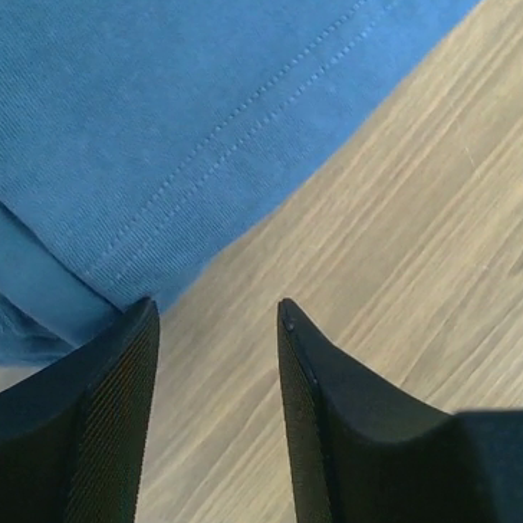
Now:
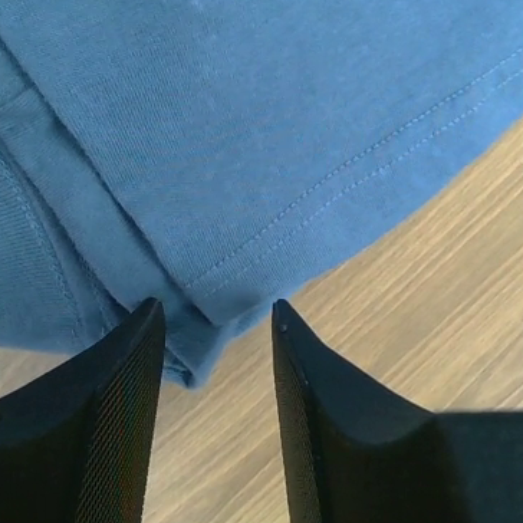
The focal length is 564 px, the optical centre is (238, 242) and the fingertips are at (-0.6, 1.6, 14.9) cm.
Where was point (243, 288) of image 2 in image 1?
[150, 267]
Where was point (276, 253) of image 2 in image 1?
[175, 220]
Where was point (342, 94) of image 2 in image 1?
[214, 38]
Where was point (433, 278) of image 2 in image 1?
[370, 229]
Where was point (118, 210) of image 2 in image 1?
out of view
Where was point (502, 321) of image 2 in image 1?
[456, 266]
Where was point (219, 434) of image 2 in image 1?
[167, 423]
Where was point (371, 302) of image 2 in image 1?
[306, 263]
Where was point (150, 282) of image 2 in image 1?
[40, 271]
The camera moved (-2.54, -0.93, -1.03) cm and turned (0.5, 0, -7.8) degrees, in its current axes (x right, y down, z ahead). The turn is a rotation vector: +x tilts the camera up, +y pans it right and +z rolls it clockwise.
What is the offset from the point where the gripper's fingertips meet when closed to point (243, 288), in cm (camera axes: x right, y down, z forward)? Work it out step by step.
In image 1: (150, 267)
Lens distortion: small
Corrected for the turn = (150, 267) rotated by (-0.5, 0, 7.8) degrees = (147, 260)
Parallax in x = 147 - 243 = -96 px
Pixels from centre = 147 - 238 = -91 px
Depth = (focal length * move right - pixels from centre * move ahead) / parallax = (564 * (-2.54) - (-91) * (-1.03)) / (-96) = (-1432.56 - 93.73) / (-96) = -1526.29 / (-96) = 15.9 cm
Right of the camera = (x - centre x) * depth / focal length = (243 - 238) * 15.9 / 564 = 0.1 cm
Down from the camera = (y - centre y) * depth / focal length = (288 - 242) * 15.9 / 564 = 1.3 cm
From the fingertips = (right, down, depth) - fingertips = (0.1, 1.3, 15.9) - (-0.6, 1.6, 14.9) = (0.7, -0.3, 1.0) cm
Would the fingertips close on that exact spot? maybe
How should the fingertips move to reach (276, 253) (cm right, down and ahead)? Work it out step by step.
In image 1: (175, 220)
Lens distortion: small
Corrected for the turn = (175, 220) rotated by (-0.5, 0, 7.8) degrees = (178, 217)
Parallax in x = 178 - 276 = -98 px
Pixels from centre = 178 - 238 = -60 px
Depth = (focal length * move right - pixels from centre * move ahead) / parallax = (564 * (-2.54) - (-60) * (-1.03)) / (-98) = (-1432.56 - 61.8) / (-98) = -1494.36 / (-98) = 15.2 cm
Right of the camera = (x - centre x) * depth / focal length = (276 - 238) * 15.2 / 564 = 1.0 cm
Down from the camera = (y - centre y) * depth / focal length = (253 - 242) * 15.2 / 564 = 0.3 cm
From the fingertips = (right, down, depth) - fingertips = (1.0, 0.3, 15.2) - (-0.6, 1.6, 14.9) = (1.6, -1.3, 0.3) cm
Would the fingertips close on that exact spot? maybe
